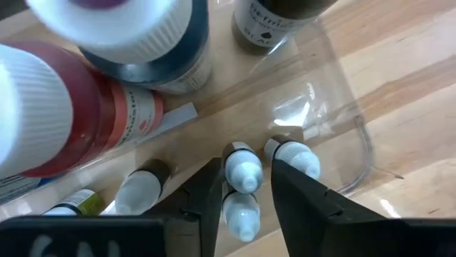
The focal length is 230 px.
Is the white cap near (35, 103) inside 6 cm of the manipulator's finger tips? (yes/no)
No
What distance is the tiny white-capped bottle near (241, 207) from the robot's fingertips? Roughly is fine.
Something like 0.02 m.
